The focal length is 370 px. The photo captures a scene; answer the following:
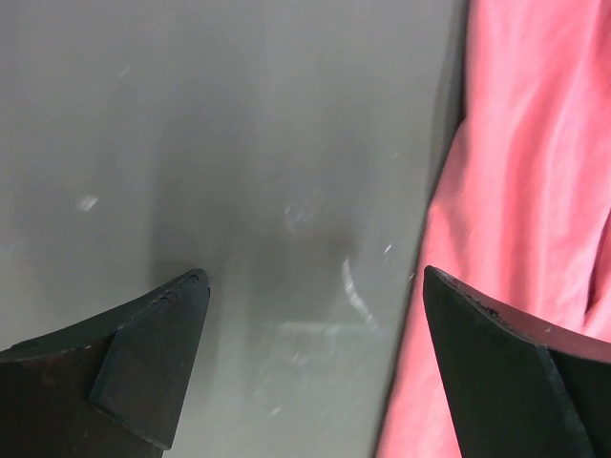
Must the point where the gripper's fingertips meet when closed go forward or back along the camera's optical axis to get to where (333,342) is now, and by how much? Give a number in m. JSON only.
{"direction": "forward", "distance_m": 0.028}

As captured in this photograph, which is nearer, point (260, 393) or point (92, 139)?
point (92, 139)

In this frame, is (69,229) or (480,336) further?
(69,229)

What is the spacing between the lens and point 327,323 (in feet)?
0.575

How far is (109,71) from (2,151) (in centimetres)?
4.4

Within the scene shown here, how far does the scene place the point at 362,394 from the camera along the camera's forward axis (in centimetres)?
18.7

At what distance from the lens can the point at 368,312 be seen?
0.183 metres

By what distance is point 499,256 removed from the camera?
19.6 centimetres

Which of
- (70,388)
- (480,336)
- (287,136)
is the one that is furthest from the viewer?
(287,136)

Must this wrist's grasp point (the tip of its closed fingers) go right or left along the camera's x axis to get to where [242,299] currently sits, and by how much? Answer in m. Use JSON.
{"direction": "left", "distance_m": 0.030}

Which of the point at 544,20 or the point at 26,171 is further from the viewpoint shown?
the point at 544,20

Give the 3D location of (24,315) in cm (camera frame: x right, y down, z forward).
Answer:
(-10.1, 3.0, 13.1)

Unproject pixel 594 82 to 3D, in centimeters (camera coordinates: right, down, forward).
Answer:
(15.3, -8.0, 19.9)

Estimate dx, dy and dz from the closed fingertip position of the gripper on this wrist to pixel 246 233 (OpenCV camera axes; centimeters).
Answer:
(-2.8, -1.8, 0.7)

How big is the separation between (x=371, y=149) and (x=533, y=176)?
0.302 feet

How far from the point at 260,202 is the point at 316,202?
0.084 ft

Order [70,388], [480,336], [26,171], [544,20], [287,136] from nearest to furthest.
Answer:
[70,388], [480,336], [26,171], [287,136], [544,20]

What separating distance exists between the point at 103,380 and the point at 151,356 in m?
0.022

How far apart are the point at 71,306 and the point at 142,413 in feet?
0.207

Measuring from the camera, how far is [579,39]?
0.620 ft

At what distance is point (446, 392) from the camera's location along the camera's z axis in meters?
0.123

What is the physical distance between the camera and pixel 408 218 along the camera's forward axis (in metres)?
0.185

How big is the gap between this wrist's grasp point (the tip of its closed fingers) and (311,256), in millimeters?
20

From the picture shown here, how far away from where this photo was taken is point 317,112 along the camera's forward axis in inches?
6.36

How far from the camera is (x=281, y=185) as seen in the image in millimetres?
159

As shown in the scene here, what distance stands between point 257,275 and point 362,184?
2.49 inches

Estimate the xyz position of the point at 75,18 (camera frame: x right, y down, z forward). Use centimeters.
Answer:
(-8.0, -7.2, 12.6)
